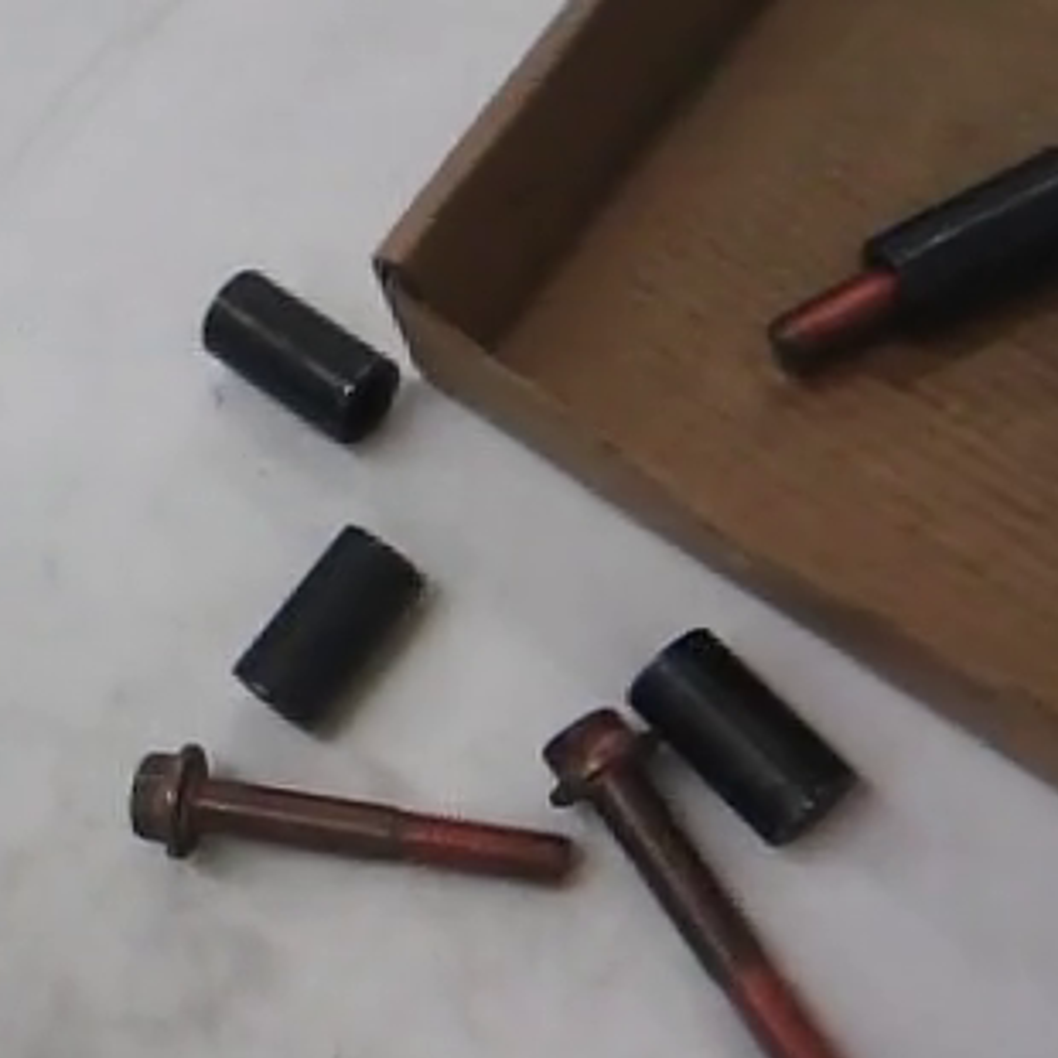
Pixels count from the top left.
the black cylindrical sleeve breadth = 0.8 inches.
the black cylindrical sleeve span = 1.3 inches.
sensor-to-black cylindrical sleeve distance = 11.1 inches.
